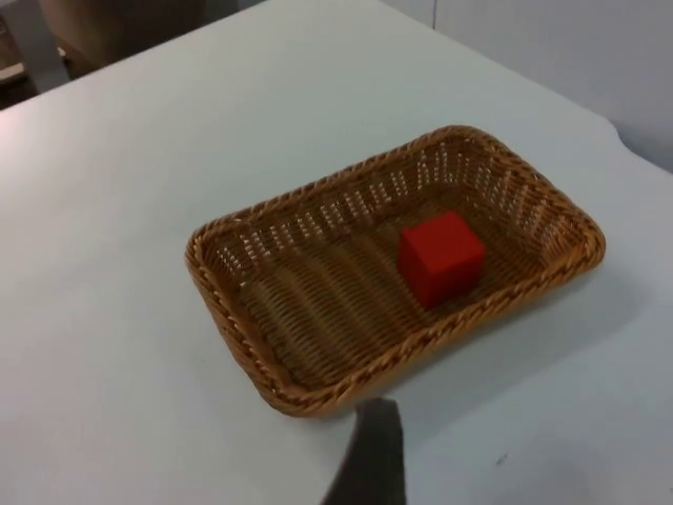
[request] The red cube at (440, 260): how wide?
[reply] ~0.072 meters
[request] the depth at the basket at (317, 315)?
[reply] ~0.525 meters
